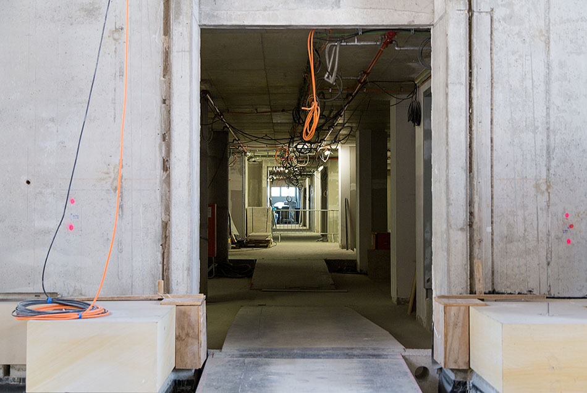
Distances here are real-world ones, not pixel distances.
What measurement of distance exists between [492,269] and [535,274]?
32 cm

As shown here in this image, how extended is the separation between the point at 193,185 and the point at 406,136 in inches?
171

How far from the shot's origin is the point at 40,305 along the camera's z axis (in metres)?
2.72

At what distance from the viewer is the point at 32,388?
233cm

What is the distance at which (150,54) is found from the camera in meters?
3.28

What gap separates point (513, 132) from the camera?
10.9 feet

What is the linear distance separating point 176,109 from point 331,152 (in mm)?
10412

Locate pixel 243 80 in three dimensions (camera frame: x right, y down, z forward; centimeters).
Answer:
(-77, -176, 673)

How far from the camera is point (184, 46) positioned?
3.25 metres

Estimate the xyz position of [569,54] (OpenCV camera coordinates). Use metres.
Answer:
(2.08, -1.07, 3.34)

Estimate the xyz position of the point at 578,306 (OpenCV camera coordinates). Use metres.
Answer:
(1.94, 0.75, 3.01)

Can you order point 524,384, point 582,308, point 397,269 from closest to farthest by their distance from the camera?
point 524,384, point 582,308, point 397,269

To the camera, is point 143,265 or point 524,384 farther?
point 143,265

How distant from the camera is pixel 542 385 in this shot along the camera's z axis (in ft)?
8.03

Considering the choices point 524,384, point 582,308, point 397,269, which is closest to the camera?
point 524,384

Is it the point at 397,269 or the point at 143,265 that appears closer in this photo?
the point at 143,265

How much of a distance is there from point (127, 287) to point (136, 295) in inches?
4.4

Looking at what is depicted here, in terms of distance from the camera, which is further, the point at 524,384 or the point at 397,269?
the point at 397,269

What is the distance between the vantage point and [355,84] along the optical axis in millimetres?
6809

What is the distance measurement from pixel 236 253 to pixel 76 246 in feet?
33.6

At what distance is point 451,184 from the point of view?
3275 mm

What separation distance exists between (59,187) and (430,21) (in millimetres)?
3105

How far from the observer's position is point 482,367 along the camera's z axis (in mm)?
2746
